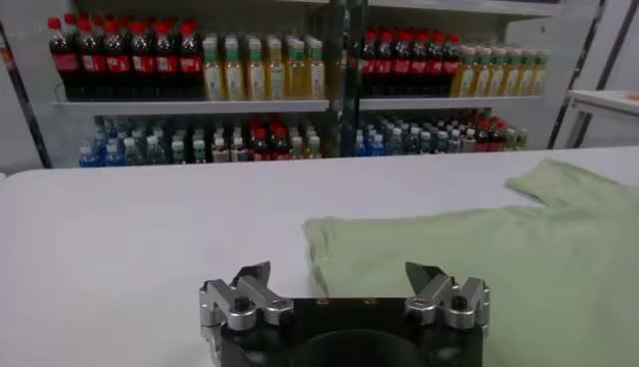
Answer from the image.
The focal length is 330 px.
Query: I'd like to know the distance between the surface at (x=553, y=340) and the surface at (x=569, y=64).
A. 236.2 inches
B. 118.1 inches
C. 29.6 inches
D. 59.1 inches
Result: D
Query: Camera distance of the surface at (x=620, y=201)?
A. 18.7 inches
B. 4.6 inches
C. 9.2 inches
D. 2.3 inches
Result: A
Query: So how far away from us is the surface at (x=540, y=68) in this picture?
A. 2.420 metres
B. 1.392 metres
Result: B
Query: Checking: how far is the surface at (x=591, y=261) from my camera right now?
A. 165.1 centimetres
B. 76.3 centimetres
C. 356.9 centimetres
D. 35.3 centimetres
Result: D
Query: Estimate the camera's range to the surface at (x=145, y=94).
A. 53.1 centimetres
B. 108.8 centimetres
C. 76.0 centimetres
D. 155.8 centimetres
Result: B
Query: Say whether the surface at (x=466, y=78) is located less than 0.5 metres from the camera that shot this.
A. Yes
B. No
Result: B
